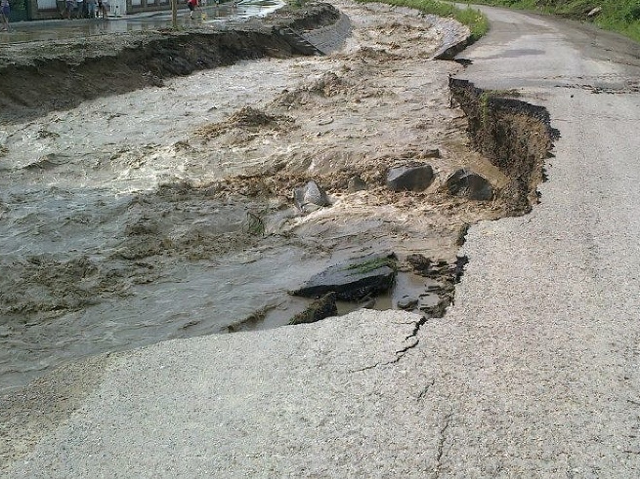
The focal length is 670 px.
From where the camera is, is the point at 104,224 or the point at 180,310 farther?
the point at 104,224

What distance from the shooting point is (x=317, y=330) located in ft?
15.1

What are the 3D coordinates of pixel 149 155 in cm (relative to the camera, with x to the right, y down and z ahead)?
(-309, -153, 1197)

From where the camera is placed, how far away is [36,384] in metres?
4.52

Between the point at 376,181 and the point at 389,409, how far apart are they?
6037mm

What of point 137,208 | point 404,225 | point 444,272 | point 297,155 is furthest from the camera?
point 297,155

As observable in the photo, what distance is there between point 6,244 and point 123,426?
507 cm

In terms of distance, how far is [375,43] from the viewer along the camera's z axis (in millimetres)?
30339

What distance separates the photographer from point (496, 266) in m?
5.21

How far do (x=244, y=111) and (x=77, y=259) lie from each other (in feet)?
25.4

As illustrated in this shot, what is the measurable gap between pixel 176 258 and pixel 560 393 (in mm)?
4811

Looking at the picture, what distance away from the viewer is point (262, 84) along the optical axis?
1907 cm

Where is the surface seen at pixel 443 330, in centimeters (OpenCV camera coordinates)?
(79, 58, 435)

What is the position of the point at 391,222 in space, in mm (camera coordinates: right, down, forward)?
(803, -190, 7597)

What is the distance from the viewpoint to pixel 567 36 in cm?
2112

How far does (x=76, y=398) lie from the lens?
413cm

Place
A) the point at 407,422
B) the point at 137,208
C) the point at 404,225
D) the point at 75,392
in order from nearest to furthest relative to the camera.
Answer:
the point at 407,422 → the point at 75,392 → the point at 404,225 → the point at 137,208

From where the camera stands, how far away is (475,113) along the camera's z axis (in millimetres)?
11502

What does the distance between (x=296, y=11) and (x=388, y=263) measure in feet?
108

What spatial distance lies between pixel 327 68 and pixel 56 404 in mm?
18715

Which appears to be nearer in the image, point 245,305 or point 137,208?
point 245,305

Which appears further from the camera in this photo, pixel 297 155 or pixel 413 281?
pixel 297 155

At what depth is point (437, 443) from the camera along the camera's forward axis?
3.30m
